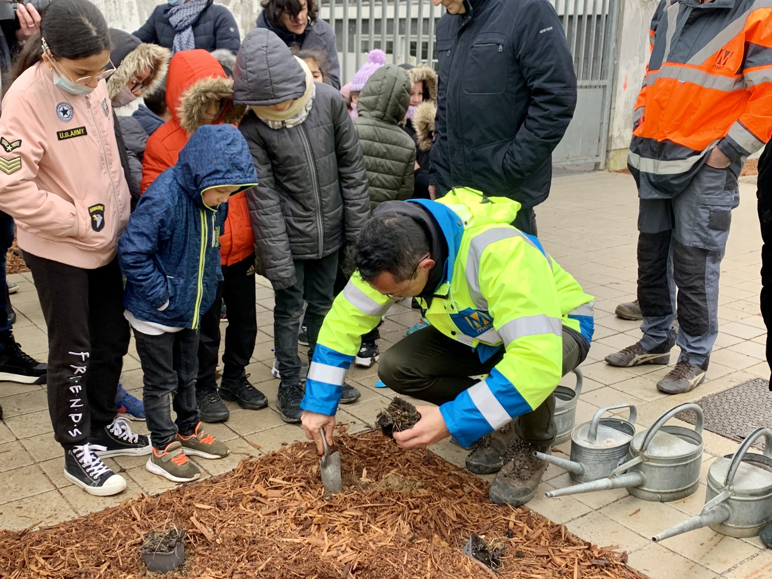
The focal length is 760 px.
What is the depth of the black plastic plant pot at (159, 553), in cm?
274.8
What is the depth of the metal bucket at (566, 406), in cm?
371.1
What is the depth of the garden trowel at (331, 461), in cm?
326.6
